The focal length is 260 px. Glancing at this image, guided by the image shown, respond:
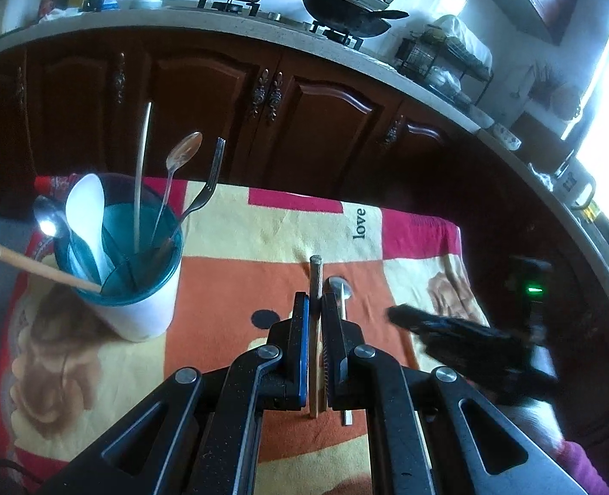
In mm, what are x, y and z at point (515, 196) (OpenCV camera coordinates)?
(710, -165, 670)

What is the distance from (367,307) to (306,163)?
575 mm

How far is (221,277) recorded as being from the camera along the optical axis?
1.103 feet

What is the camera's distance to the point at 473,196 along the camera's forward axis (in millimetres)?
836

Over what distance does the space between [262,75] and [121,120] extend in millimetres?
420

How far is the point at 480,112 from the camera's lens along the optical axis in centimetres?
98.2

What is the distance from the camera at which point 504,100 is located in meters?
1.056

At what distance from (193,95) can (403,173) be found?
779 mm

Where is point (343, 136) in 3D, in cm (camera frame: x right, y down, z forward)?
(12.1, -34.7, 77.4)

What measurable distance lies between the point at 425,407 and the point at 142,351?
0.281 meters

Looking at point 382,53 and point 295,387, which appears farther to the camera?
point 382,53

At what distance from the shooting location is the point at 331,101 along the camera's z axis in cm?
67.2

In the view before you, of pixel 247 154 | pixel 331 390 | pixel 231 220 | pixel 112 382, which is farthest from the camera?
pixel 247 154

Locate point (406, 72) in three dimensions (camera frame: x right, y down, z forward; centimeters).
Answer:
(51.2, -88.2, 104.9)

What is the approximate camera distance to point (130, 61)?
431mm

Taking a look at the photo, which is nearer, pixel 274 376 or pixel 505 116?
pixel 274 376

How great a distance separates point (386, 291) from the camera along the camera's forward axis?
0.427m

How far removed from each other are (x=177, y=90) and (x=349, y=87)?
476 millimetres

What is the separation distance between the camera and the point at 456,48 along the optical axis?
2.672ft

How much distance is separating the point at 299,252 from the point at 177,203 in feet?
0.644

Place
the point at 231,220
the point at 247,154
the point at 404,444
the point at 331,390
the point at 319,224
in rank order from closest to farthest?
1. the point at 404,444
2. the point at 331,390
3. the point at 231,220
4. the point at 319,224
5. the point at 247,154

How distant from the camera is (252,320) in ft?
1.027

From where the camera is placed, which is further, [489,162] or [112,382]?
[489,162]
